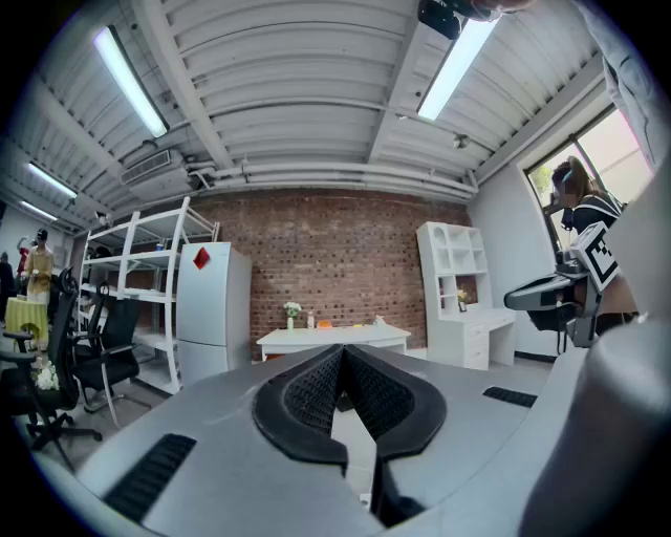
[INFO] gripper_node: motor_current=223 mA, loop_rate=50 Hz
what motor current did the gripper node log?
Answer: 223 mA
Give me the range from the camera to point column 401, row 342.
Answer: 116.3 cm
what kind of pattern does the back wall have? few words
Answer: reddish-brown brickwork
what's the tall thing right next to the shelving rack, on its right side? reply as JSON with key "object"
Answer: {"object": "fridge"}
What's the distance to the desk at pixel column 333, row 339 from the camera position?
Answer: 116.3 cm
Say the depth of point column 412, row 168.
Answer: 201.1 cm
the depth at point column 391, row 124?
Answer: 121.9 cm
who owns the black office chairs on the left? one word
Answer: Unknown
